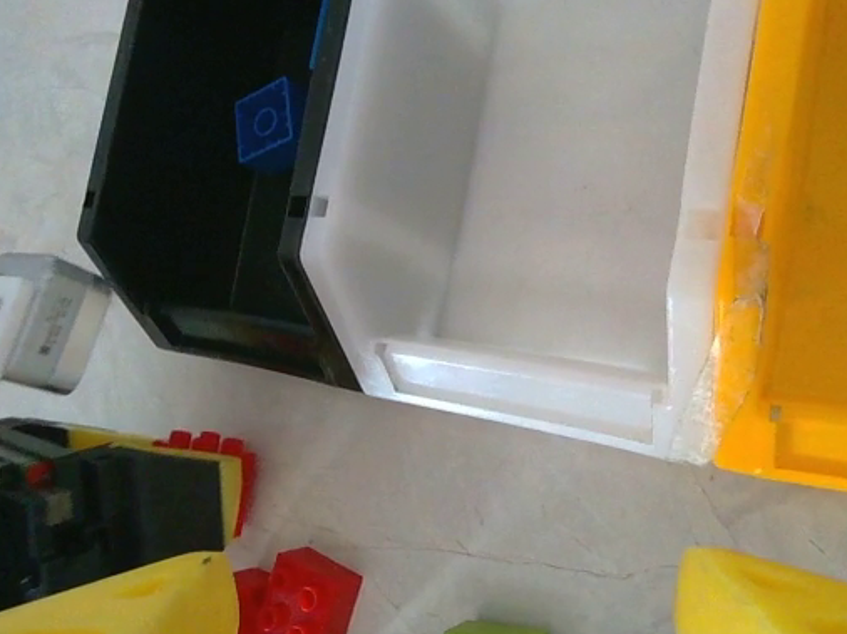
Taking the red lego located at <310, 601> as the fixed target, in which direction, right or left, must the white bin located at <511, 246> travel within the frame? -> left
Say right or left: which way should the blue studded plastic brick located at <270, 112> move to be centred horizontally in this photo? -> right
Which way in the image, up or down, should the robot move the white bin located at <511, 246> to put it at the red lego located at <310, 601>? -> down
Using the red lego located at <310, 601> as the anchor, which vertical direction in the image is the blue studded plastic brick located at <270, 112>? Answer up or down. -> up
